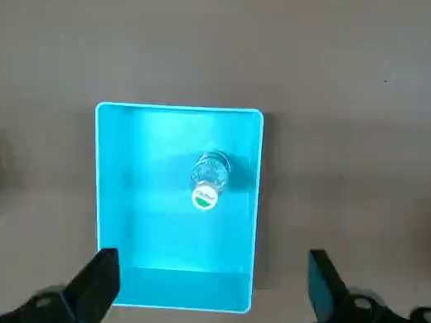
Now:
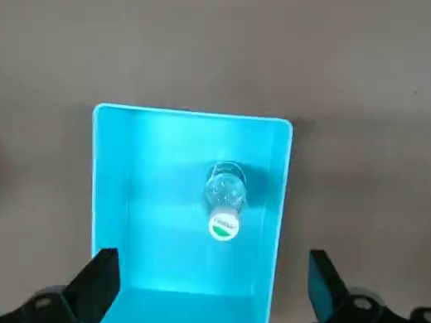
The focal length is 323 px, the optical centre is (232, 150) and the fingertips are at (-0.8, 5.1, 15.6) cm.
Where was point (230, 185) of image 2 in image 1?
[213, 169]
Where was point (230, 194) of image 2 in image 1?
[213, 177]
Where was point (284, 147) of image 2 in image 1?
[257, 134]
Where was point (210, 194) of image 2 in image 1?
[195, 175]
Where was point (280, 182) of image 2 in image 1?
[256, 165]
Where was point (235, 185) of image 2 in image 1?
[219, 168]
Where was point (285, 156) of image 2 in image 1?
[258, 142]
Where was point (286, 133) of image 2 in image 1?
[258, 122]
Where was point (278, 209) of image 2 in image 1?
[255, 191]
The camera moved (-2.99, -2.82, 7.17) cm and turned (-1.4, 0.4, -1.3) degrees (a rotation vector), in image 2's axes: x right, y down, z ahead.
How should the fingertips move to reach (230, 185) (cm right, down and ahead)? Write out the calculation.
Match in image 1: (213, 169)
Lens distortion: small
Corrected for the turn = (213, 169) rotated by (1.4, -0.4, 1.3) degrees = (210, 161)
Shift in y = 161 − 185 = -24 px
Pixels from centre = 161 − 150 = 11 px
Depth = (focal length × move down − pixels from centre × move ahead) / shift = (323 × (-2.82) − 11 × 7.17) / (-24) = (-910.86 − 78.87) / (-24) = -989.73 / (-24) = 41.2 cm
Right of the camera = (x − centre x) × depth / focal length = (230 − 232) × 41.2 / 323 = -0.3 cm
Down from the camera = (y − centre y) × depth / focal length = (185 − 150) × 41.2 / 323 = 4.5 cm
Offset = (right, down, depth) − fingertips = (-0.3, 4.5, 41.2) − (-0.8, 5.1, 15.6) = (0.5, -0.6, 25.6) cm
Would the fingertips close on that exact spot? no
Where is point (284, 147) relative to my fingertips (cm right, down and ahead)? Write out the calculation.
Match in image 1: (257, 134)
Lens distortion: small
Corrected for the turn = (257, 134) rotated by (1.4, -0.4, 1.3) degrees = (255, 127)
Shift in x = 255 − 284 = -29 px
Pixels from centre = 255 − 232 = 23 px
Depth = (focal length × move right − pixels from centre × move ahead) / shift = (323 × (-2.99) − 23 × 7.17) / (-29) = (-965.77 − 164.91) / (-29) = -1130.68 / (-29) = 39.0 cm
Right of the camera = (x − centre x) × depth / focal length = (284 − 232) × 39.0 / 323 = 6.3 cm
Down from the camera = (y − centre y) × depth / focal length = (147 − 150) × 39.0 / 323 = -0.4 cm
Offset = (right, down, depth) − fingertips = (6.3, -0.4, 39.0) − (-0.8, 5.1, 15.6) = (7.1, -5.5, 23.4) cm
Would the fingertips close on that exact spot? no
